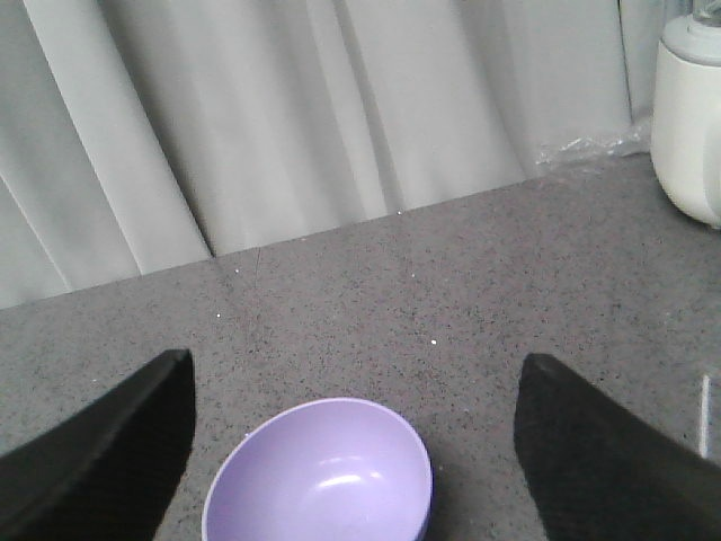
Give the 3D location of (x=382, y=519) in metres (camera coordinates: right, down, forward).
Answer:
(0.014, 0.161, 0.343)

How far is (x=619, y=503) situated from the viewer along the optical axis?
0.080 m

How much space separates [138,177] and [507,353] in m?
0.466

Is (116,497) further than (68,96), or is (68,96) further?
(68,96)

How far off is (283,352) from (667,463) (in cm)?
47.0

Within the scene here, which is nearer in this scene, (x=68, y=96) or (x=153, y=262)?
(x=68, y=96)

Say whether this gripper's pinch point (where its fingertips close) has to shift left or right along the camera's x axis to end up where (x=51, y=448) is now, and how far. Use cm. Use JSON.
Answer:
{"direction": "left", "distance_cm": 4.3}

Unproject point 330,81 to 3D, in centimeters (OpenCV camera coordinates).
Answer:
(-3.4, -20.0, 65.5)

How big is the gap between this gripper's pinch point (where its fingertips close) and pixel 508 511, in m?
0.275

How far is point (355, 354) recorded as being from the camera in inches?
19.83

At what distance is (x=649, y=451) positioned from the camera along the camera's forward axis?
81mm

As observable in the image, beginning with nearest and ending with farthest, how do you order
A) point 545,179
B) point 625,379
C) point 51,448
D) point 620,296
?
point 51,448, point 625,379, point 620,296, point 545,179

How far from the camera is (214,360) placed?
21.45 inches

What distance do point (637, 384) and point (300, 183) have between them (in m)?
0.442

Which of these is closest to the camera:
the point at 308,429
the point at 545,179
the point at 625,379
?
the point at 308,429

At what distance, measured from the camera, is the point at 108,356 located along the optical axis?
59.3 centimetres

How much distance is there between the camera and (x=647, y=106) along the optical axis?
2.270ft

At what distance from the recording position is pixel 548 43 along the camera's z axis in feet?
2.176

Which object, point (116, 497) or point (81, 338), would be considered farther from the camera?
point (81, 338)

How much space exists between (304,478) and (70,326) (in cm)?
42.5

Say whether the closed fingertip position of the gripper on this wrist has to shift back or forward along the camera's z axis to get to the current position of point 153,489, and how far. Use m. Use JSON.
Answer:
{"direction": "back", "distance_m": 0.023}

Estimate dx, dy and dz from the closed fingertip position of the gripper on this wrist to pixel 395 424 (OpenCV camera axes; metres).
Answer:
(0.022, 0.077, 0.230)

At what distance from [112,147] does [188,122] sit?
0.295ft

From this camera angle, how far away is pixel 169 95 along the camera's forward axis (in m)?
0.654

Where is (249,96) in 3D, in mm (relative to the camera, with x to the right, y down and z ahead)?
(-128, -182, 652)

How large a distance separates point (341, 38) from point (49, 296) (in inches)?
19.70

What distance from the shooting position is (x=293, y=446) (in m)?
0.375
